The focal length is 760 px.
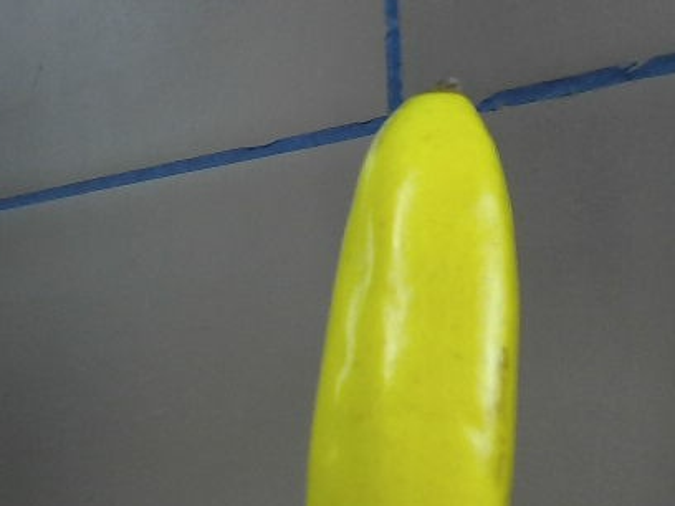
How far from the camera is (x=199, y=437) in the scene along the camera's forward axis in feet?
1.615

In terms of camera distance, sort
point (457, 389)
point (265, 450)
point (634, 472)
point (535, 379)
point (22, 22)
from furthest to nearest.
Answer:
point (22, 22) → point (265, 450) → point (535, 379) → point (634, 472) → point (457, 389)

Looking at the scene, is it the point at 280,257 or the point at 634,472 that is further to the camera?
the point at 280,257

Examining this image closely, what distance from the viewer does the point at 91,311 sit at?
0.560 metres

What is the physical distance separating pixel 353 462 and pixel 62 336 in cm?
49.7

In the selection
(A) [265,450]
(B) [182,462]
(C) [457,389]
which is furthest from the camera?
(B) [182,462]

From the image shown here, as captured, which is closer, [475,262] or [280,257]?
[475,262]

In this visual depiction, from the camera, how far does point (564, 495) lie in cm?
37.2

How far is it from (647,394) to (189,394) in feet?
0.927

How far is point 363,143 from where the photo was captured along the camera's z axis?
46.1cm

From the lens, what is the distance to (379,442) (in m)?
0.121

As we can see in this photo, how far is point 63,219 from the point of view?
59.1 cm

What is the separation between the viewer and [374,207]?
0.138m

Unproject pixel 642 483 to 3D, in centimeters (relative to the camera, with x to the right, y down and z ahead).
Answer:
(14.2, 10.7, 35.6)

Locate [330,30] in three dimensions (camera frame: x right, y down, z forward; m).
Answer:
(-0.005, -0.140, 0.487)

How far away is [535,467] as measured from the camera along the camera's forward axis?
382mm

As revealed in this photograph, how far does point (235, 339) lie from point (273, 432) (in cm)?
6.5

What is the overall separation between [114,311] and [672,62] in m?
0.389

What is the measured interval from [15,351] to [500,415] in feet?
1.811

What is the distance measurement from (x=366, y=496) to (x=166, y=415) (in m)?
0.412

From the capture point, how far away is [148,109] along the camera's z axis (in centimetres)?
56.0

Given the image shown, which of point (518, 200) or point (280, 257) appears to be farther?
point (280, 257)

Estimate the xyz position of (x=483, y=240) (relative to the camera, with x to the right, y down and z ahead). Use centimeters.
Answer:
(2.5, -0.2, 13.3)
